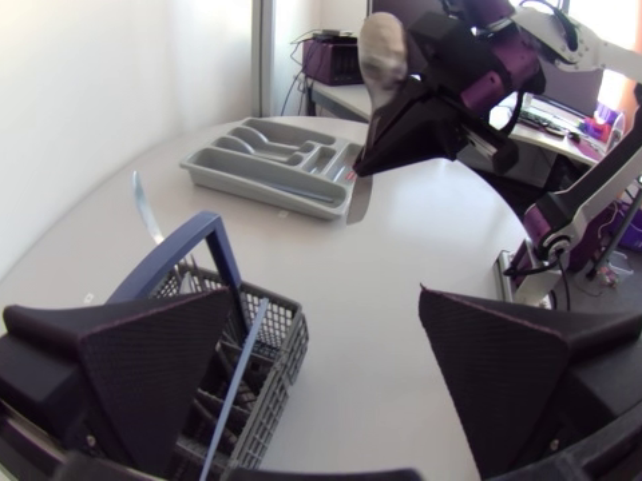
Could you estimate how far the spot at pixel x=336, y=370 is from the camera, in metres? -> 0.340 m
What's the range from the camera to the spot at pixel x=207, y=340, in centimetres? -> 8.8 cm
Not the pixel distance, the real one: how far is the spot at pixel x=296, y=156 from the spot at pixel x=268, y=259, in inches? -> 10.7 in
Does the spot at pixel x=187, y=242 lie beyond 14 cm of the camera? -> Yes
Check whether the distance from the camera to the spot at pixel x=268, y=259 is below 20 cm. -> No
